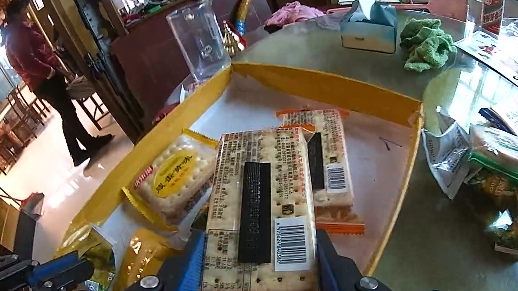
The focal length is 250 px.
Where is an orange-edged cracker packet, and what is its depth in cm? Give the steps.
Location: (260, 198)
Opposite edges: (207, 235), (314, 224)
Apparent size = sqrt((314 - 207)^2 + (235 - 224)^2) = 108 px
True size: about 5.1 cm
Distance from the camera = focal length * true size / apparent size = 250 * 5.1 / 108 = 11.8 cm
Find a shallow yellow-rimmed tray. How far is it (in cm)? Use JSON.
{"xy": [340, 86], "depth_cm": 22.4}
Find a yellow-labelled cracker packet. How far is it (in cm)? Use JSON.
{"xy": [176, 178], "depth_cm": 21.5}
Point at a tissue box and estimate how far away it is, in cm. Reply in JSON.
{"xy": [370, 26], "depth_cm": 28.9}
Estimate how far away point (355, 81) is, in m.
0.210
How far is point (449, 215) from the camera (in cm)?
17.7
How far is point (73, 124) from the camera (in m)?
1.561
